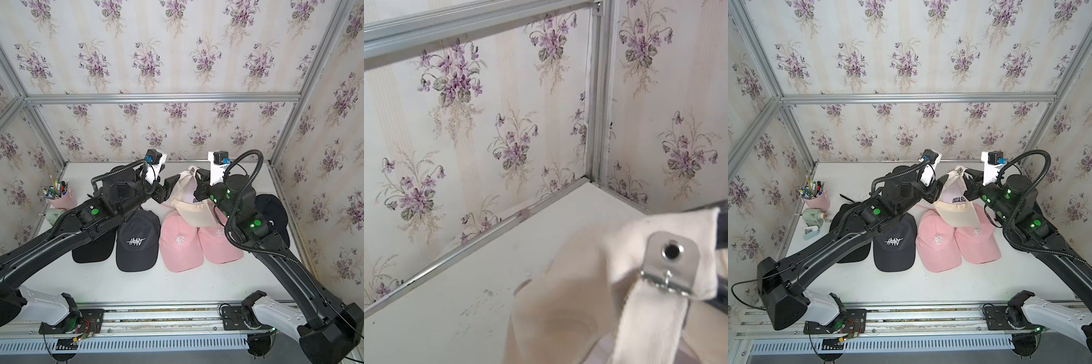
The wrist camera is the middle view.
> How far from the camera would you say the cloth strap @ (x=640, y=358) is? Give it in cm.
10.7 centimeters
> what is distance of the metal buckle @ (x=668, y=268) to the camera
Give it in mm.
119 millimeters
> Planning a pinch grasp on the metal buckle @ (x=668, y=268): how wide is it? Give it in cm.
1.8 centimeters
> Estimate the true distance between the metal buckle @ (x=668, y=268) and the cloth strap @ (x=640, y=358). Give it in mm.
29 millimeters
